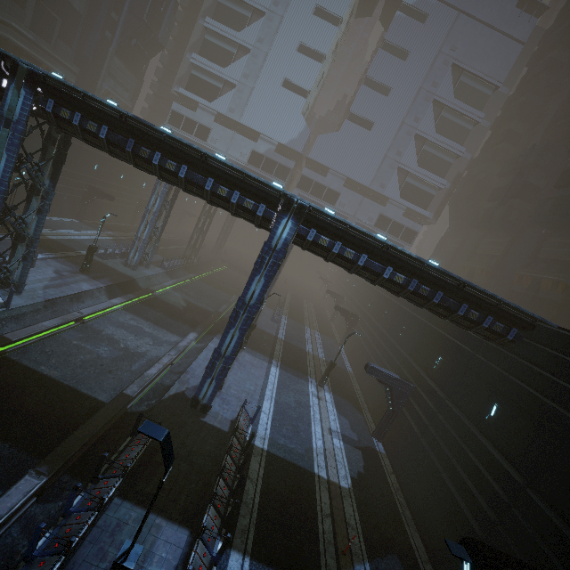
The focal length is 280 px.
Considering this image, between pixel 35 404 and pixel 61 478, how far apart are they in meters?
4.06

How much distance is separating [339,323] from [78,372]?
37171 millimetres

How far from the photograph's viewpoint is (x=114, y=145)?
13.5 m

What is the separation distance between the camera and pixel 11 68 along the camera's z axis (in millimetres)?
12836

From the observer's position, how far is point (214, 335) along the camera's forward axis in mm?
25656

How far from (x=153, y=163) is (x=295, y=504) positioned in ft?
54.8

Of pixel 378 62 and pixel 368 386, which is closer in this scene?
pixel 368 386

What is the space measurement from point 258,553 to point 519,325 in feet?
48.0

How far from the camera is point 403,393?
785 inches

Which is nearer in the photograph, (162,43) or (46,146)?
(46,146)

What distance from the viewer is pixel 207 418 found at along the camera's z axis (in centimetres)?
1505

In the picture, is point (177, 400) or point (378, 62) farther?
point (378, 62)

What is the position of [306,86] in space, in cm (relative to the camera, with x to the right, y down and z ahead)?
(375, -3405, 4897)

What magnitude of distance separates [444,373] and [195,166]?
18705 mm

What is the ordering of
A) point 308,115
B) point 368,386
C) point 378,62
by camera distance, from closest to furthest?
1. point 368,386
2. point 378,62
3. point 308,115

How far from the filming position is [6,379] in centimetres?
1309

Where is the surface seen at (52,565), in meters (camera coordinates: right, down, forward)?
(-5.47, 6.60, 6.71)

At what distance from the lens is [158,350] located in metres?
20.6

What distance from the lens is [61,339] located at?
17.1 m

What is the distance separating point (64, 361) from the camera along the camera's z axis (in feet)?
51.5

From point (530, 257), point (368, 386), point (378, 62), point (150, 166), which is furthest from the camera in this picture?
point (378, 62)

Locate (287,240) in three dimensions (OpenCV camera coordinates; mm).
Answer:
(106, -2133, 13516)

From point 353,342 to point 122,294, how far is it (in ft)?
87.3
